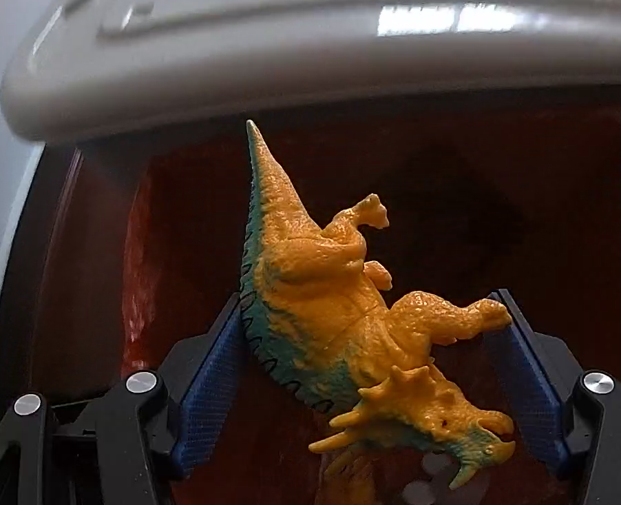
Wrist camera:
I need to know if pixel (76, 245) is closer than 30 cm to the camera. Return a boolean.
false

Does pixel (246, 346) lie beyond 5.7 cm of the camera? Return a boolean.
true

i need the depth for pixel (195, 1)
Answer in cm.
It's roughly 23.8 cm from the lens.

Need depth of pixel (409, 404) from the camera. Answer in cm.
Around 8.8 cm.

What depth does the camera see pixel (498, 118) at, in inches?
Close to 8.7 in.

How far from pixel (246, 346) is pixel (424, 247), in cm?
I get 22.1 cm.

